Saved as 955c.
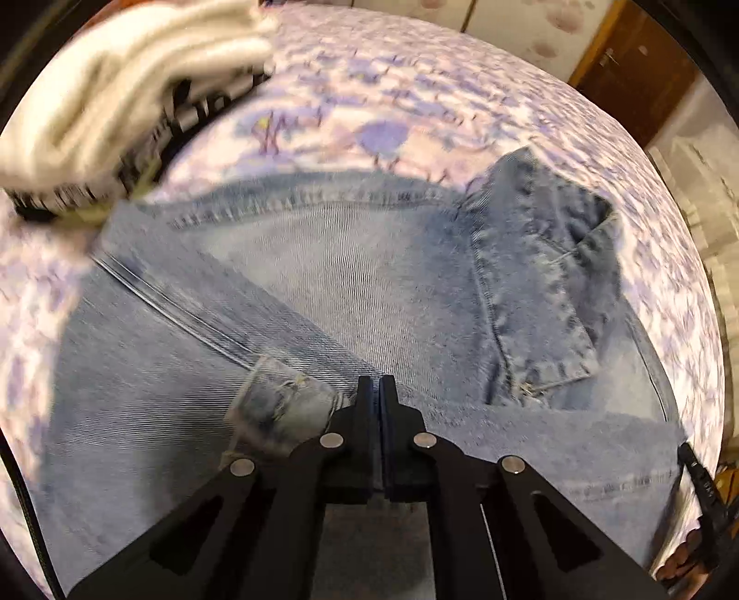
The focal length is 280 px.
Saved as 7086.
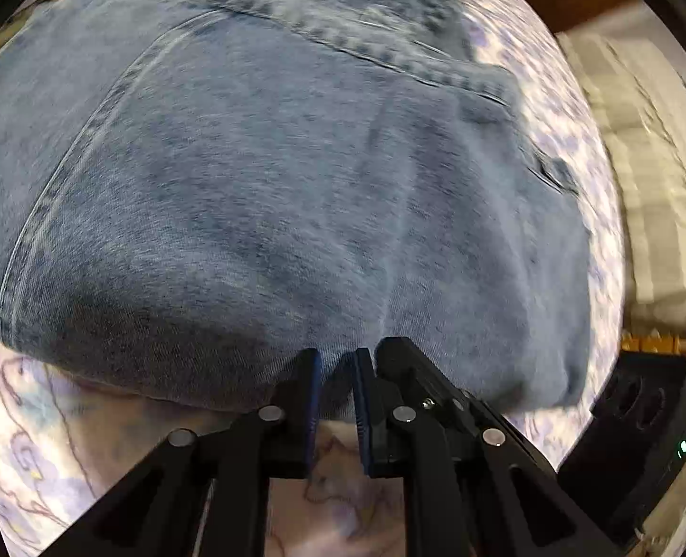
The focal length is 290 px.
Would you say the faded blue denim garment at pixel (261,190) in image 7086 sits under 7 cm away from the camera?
No.
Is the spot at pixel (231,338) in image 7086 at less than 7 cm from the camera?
No.
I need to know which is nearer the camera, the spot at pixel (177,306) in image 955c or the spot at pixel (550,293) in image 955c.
The spot at pixel (177,306) in image 955c.
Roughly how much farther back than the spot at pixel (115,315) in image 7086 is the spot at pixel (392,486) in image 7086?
3.7 cm.
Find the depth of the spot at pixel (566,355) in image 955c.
15.1 cm.
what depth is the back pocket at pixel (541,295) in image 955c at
16.4 cm.
